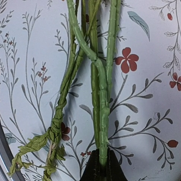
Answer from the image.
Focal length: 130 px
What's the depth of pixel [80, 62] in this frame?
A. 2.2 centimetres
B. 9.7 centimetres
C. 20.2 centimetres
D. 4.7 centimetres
B.
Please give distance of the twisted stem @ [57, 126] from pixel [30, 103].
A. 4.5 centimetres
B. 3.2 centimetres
B.
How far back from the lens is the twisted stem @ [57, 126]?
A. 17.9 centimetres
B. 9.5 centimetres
B.
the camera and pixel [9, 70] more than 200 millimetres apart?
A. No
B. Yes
A.
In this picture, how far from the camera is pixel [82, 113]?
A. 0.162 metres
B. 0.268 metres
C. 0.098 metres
C.
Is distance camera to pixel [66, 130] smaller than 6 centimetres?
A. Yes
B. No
B.
